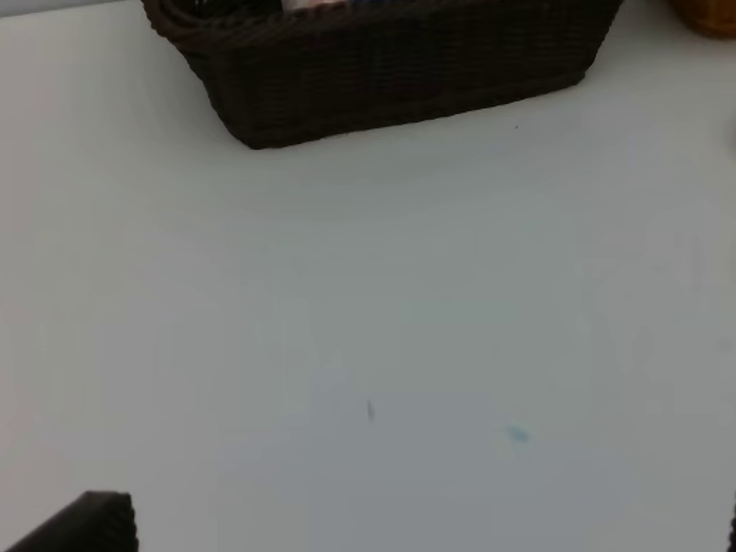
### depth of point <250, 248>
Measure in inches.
Roughly 19.6 inches.

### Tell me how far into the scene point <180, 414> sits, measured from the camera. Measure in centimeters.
Roughly 43.4 centimeters.

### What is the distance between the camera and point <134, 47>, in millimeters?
Roughly 610 millimeters.

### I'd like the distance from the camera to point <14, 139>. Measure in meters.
Roughly 0.556 meters.

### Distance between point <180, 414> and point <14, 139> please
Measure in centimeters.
Roughly 23.2 centimeters.

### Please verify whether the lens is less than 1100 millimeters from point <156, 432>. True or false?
True.

